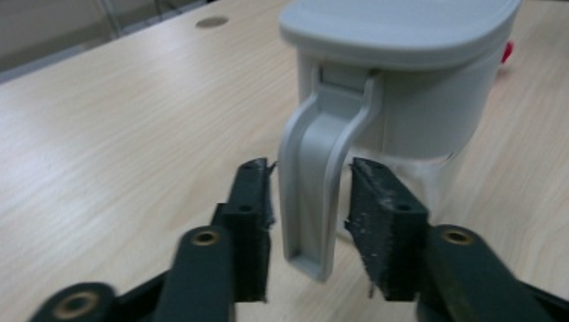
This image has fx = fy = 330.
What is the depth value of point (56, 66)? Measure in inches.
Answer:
about 15.9 inches
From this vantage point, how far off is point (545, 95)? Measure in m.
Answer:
about 0.270 meters
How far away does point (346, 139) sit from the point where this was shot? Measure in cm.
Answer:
about 9.2 centimeters
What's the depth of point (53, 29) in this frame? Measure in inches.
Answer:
about 53.8 inches
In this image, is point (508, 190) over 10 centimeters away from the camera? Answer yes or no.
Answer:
yes
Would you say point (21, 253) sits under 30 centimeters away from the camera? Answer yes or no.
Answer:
yes
